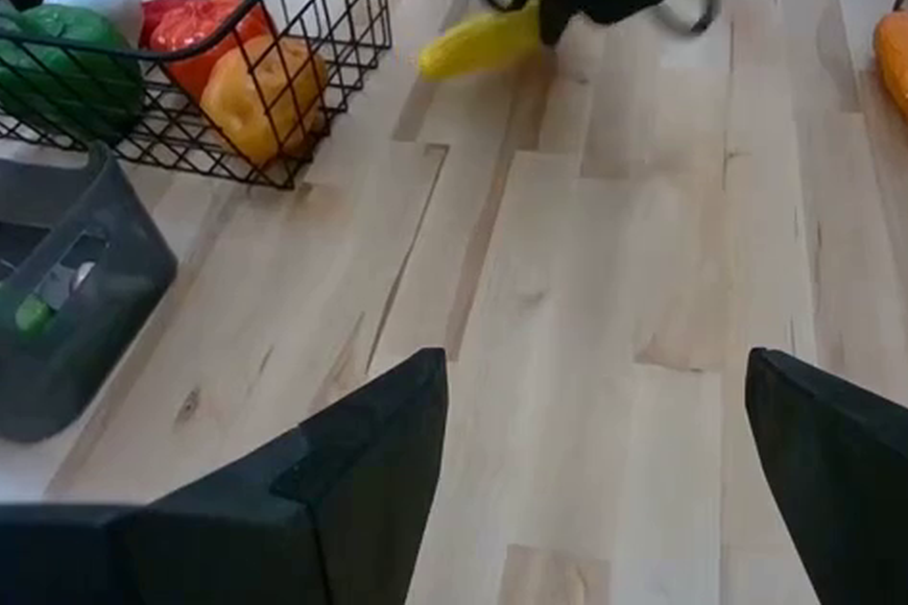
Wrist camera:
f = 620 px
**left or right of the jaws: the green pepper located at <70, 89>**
Left

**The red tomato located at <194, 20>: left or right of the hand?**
Left

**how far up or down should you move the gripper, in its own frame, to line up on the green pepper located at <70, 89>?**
Up: 1.1 in

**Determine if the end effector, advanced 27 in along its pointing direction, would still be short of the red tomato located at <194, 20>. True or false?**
False

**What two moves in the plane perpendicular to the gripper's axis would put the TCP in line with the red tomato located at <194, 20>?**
Left: 9.5 in and up: 2.7 in

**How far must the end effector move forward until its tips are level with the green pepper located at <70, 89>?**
Roughly 11.7 in

